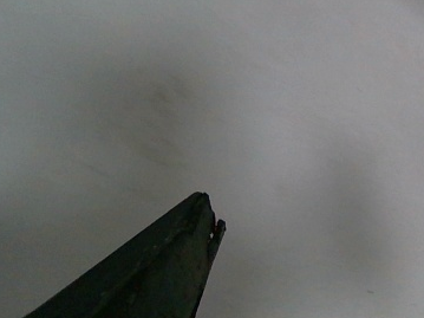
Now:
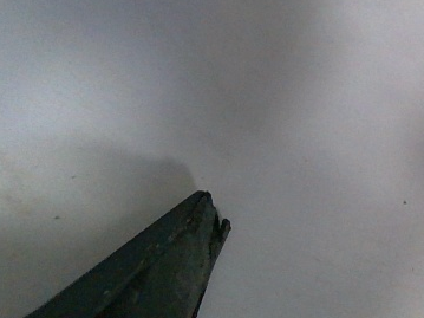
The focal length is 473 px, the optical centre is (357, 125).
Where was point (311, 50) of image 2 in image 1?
[281, 21]
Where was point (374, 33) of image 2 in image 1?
[314, 8]
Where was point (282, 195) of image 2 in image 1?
[286, 95]
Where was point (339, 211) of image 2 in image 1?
[319, 102]
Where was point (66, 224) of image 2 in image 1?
[190, 112]
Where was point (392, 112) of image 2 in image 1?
[336, 49]
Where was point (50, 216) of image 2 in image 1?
[183, 109]
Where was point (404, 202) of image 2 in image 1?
[355, 97]
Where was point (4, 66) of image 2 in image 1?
[145, 46]
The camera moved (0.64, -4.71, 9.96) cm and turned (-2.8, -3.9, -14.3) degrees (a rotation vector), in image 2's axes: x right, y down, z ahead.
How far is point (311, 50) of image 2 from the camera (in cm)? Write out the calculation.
In image 1: (281, 21)
Lens distortion: small
Corrected for the turn = (281, 21) rotated by (2.8, 3.9, 14.3) degrees = (344, -14)
Shift in y = -14 − 50 = -64 px
Pixels from centre = -14 − 125 = -139 px
Depth = (focal length × move down − pixels from centre × move ahead) / shift = (473 × (-4.71) − (-139) × 9.96) / (-64) = (-2227.83 − (-1384.44)) / (-64) = -843.39 / (-64) = 13.2 cm
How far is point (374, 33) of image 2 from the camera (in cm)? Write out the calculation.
In image 1: (314, 8)
Lens distortion: small
Corrected for the turn = (314, 8) rotated by (2.8, 3.9, 14.3) degrees = (379, -20)
Shift in y = -20 − 33 = -53 px
Pixels from centre = -20 − 125 = -145 px
Depth = (focal length × move down − pixels from centre × move ahead) / shift = (473 × (-4.71) − (-145) × 9.96) / (-53) = (-2227.83 − (-1444.2)) / (-53) = -783.63 / (-53) = 14.8 cm
